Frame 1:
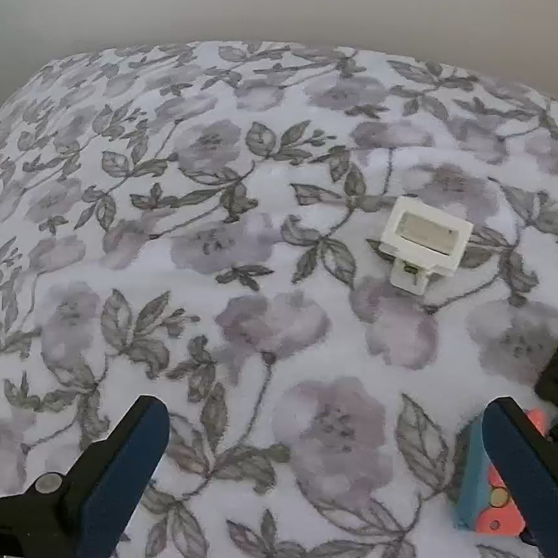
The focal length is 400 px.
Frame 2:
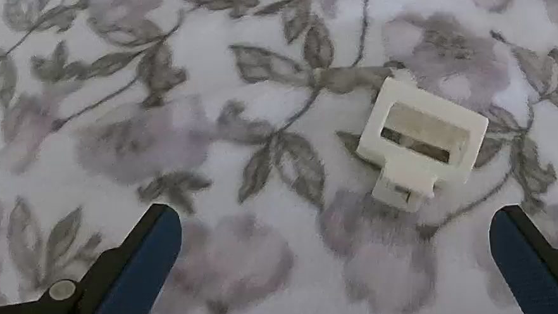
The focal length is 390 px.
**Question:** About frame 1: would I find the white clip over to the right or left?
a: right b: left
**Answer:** a: right

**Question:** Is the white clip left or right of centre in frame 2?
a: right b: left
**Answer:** a: right

